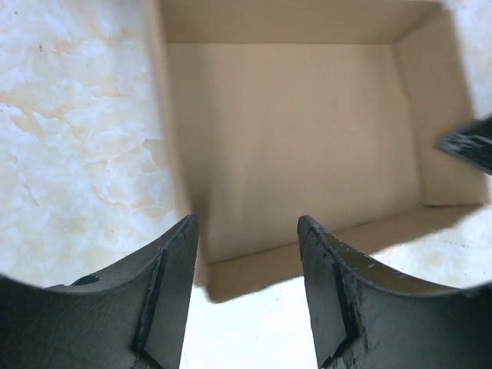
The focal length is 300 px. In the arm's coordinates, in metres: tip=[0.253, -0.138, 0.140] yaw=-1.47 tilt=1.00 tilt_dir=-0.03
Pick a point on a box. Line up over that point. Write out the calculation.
Box: at (311, 108)
Spot straight below the gripper: (228, 222)
Gap right in the image ≈ 0.077 m
Gap up in the image ≈ 0.106 m
Image right, in the arm's axes = (cos(yaw), sin(yaw)) = (cos(-1.47), sin(-1.47)) = (0.101, -0.995)
Image up, in the arm's axes = (-sin(yaw), cos(yaw)) = (0.995, 0.101)
Move = gap right * image right + gap up * image up = 0.077 * (0.101, -0.995) + 0.106 * (0.995, 0.101) = (0.113, -0.066) m
New position = tip + move = (0.253, -0.138) + (0.113, -0.066) = (0.366, -0.204) m
Length of the move = sqrt(0.113^2 + (-0.066)^2) = 0.131 m
Lined up before moving (within 0.02 m)? 0.131 >= 0.02, so no
